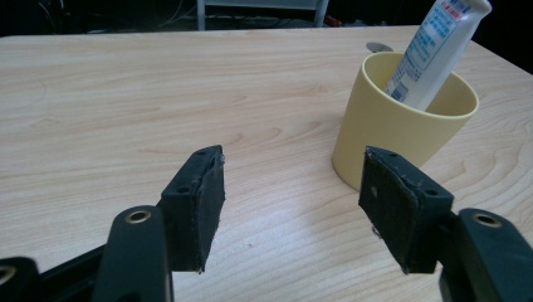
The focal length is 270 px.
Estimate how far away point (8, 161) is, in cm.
22.2
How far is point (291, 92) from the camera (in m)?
0.345
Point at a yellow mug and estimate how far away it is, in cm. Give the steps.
Pixel: (402, 123)
Edges: (346, 108), (441, 145)
Span in pixels = sqrt((441 - 346)**2 + (145 - 108)**2) = 102 px
True span ~ 7.2 cm
Distance = focal length * true span / span in pixels = 270 * 7.2 / 102 = 19.1 cm
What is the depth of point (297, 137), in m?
0.290
